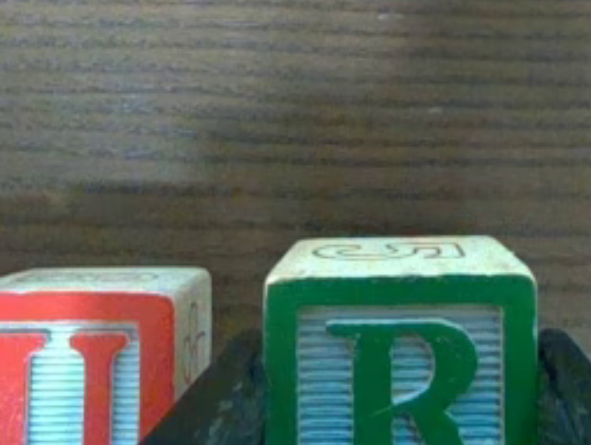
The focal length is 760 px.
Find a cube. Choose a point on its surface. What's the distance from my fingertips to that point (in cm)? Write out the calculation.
Where the fingertips would meet: at (380, 379), depth ≈ 9.5 cm
Cube: at (399, 315), depth ≈ 7.9 cm
Ahead = object depth − fingertip depth = 7.9 − 9.5 = -1.6 cm
Right of the fingertips ≈ 0.2 cm
Down from the fingertips ≈ -1.2 cm
Distance = √(ahead² + right² + down²) = √((-1.6)² + 0.2² + (-1.2)²) = 2.0 cm
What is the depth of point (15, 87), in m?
0.122
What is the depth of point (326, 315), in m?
0.079
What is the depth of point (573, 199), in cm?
12.8
